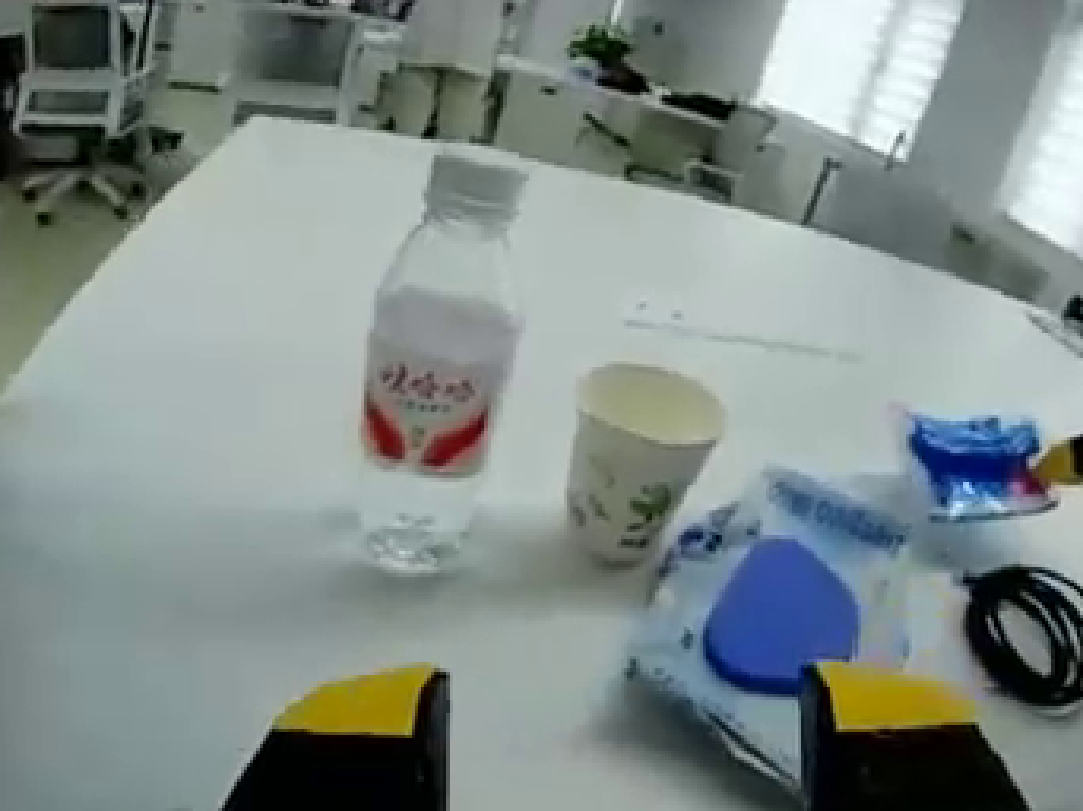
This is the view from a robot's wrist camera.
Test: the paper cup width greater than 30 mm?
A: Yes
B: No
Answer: A
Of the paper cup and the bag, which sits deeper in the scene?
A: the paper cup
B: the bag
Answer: B
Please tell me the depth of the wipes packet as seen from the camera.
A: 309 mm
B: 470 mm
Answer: A
